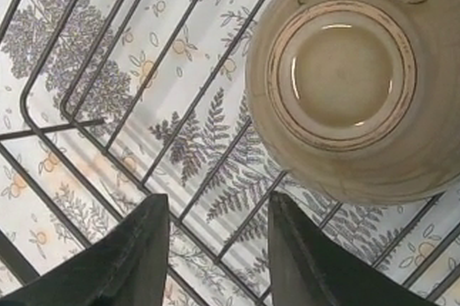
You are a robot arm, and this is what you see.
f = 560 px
If the left and right halves of the photo were swapped, would the part of the tan bowl at (x=378, y=71) end up in the left half?
yes
Tapping the tan bowl at (x=378, y=71) on its left edge sends it which way, away from the centre or toward the centre of the image?
away from the centre
